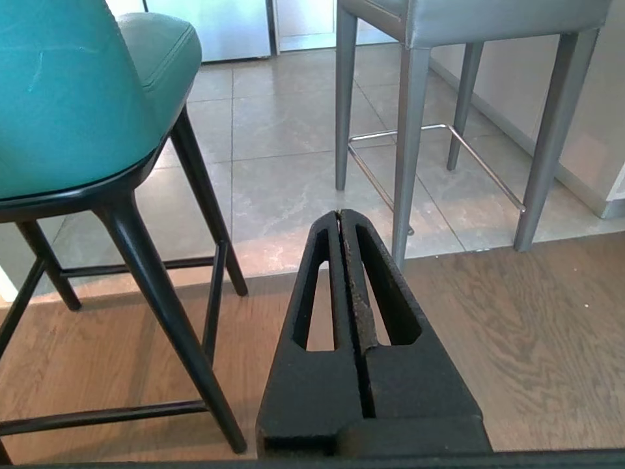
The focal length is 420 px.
From the lens, the teal stool @ (x=17, y=98) is about 29.5 cm away.
The spot at (x=323, y=53) lies at roughly 239.6 cm from the camera.
Between the spot at (x=13, y=258) and the spot at (x=85, y=154), the greater distance from the camera belongs to the spot at (x=13, y=258).
The spot at (x=254, y=247) lies at roughly 113.7 cm from the camera.
As for the spot at (x=312, y=124) and the spot at (x=116, y=392), the farther away is the spot at (x=312, y=124).
In camera coordinates, the spot at (x=308, y=126) has a depth of 169.2 cm.
The distance separating the teal stool @ (x=17, y=98) and the spot at (x=312, y=124) is roughly 147.6 cm.
